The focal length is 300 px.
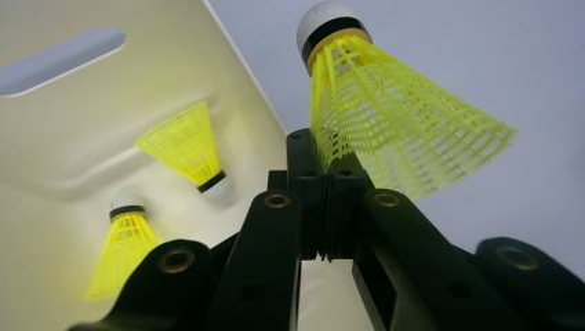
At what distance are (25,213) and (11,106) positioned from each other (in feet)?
0.351

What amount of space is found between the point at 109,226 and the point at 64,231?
0.125 feet

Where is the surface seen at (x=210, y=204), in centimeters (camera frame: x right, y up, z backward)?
(-7.3, -3.5, -26.8)

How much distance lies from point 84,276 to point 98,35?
19.8 centimetres

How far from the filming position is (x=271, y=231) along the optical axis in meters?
0.067

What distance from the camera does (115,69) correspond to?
0.676 feet

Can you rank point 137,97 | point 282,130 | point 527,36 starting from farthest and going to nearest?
point 527,36, point 282,130, point 137,97

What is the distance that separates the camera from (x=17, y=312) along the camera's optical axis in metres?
0.249

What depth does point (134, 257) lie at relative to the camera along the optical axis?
22.8 centimetres

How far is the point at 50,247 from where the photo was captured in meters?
0.254

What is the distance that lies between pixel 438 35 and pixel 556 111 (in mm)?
148

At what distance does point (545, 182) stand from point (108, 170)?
423 mm

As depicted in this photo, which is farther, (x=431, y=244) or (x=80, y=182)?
(x=80, y=182)

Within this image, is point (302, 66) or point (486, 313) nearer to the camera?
point (486, 313)

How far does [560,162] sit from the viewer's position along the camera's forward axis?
1.003 feet

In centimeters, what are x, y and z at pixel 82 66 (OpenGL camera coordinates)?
(-13.5, 6.3, -19.0)

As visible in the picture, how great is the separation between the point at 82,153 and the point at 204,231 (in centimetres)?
12.6

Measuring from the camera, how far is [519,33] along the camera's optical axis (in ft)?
1.055

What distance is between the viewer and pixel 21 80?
0.178m

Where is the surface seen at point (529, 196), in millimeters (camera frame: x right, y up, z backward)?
(238, -31, -299)

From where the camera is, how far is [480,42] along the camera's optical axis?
1.038ft

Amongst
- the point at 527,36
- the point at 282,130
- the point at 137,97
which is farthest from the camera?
the point at 527,36

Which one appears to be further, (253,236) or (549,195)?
(549,195)
